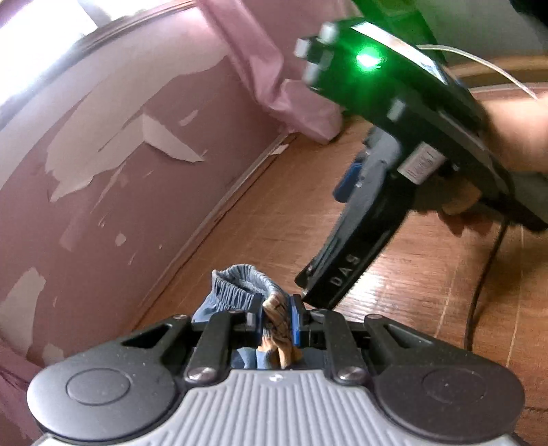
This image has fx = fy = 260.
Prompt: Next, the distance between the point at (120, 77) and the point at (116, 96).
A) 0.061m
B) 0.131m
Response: A) 0.061m

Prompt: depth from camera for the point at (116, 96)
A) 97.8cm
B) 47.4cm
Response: B) 47.4cm

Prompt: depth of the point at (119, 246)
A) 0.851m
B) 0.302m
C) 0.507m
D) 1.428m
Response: C) 0.507m

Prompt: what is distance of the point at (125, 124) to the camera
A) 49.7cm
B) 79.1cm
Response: A) 49.7cm

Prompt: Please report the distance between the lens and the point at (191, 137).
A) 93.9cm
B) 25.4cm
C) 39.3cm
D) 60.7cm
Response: D) 60.7cm

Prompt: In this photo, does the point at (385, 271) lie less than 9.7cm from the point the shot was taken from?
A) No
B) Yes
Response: A) No

